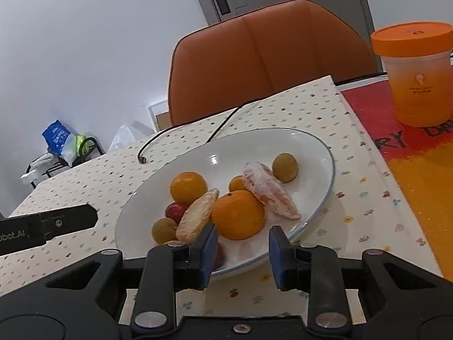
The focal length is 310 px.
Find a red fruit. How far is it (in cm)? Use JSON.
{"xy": [174, 211], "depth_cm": 28.1}
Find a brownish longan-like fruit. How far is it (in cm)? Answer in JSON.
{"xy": [285, 167], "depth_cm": 28.8}
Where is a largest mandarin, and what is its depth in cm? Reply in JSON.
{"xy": [238, 217], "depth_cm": 23.7}
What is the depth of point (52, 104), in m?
1.832
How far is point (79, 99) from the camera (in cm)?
181.3
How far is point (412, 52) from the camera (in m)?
0.261
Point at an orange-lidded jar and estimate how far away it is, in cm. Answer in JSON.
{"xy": [416, 79], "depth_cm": 28.1}
